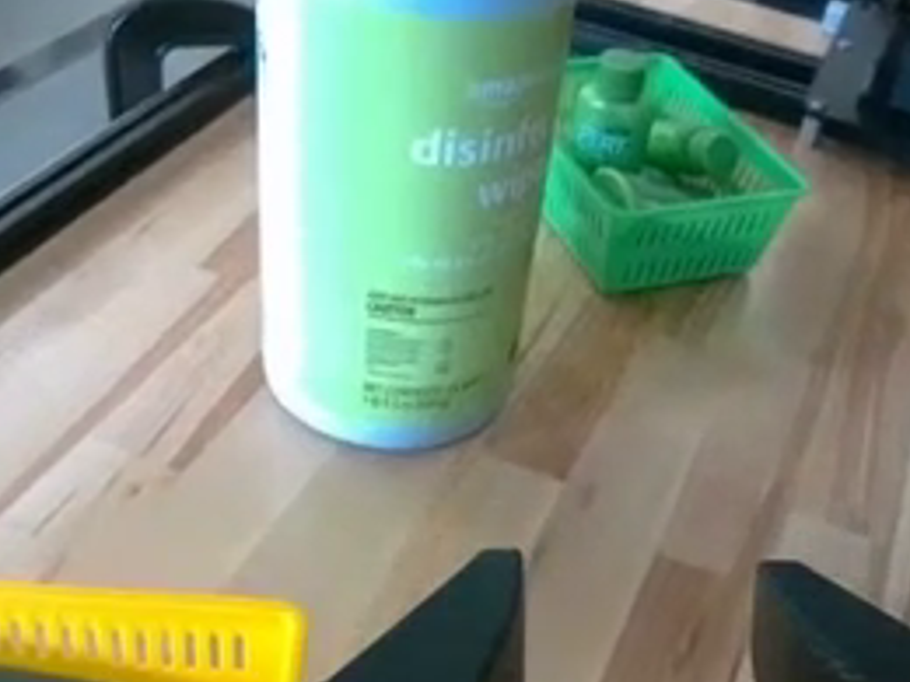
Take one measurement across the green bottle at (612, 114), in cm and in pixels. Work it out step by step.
Actual size ≈ 5.3 cm
Edge pixels: (612, 54), (612, 166)
Size in pixels = 166 - 54 = 112 px
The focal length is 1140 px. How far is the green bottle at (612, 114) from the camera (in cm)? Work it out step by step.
Depth = focal length · actual size / size in pixels = 1140 · 5.3 / 112 = 53.9 cm
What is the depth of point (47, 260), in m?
0.525
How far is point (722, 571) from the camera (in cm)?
44.1
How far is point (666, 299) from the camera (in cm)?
57.4
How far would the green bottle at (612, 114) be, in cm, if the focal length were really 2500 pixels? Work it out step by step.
Depth = focal length · actual size / size in pixels = 2500 · 5.3 / 112 = 118.3 cm
